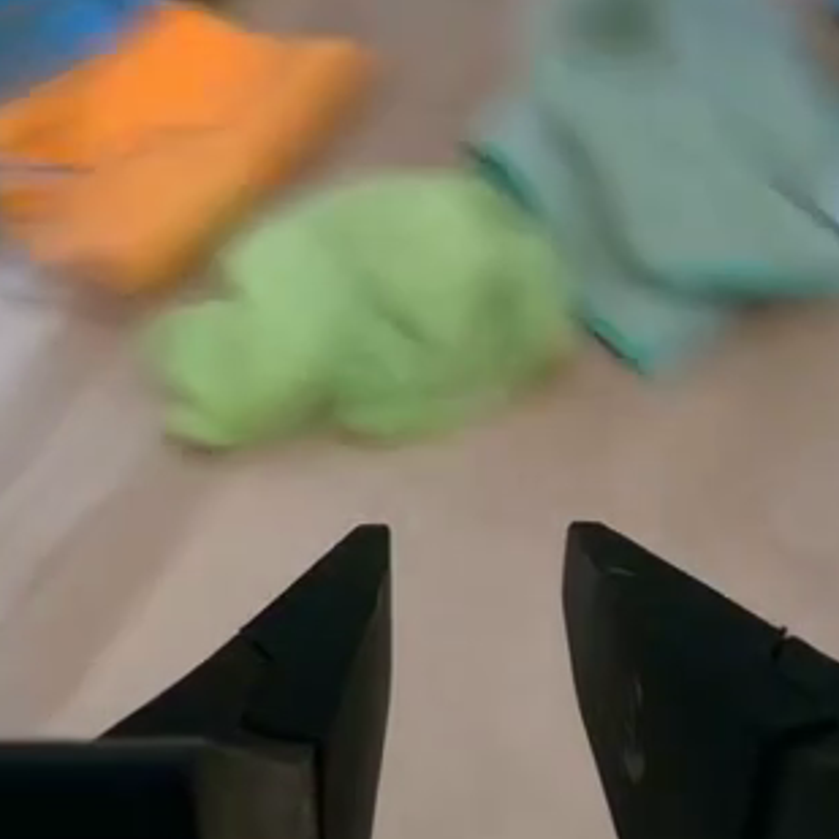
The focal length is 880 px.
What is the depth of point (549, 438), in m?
0.357
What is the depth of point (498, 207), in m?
0.391
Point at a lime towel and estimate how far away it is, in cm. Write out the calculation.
Location: (378, 319)
Opposite edges: (152, 365), (560, 263)
Size in pixels = √((560 - 152)² + (365 - 263)²) = 421 px
True size ≈ 18.0 cm
Depth = focal length · true size / size in pixels = 880 · 18.0 / 421 = 37.6 cm
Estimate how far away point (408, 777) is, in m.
0.290
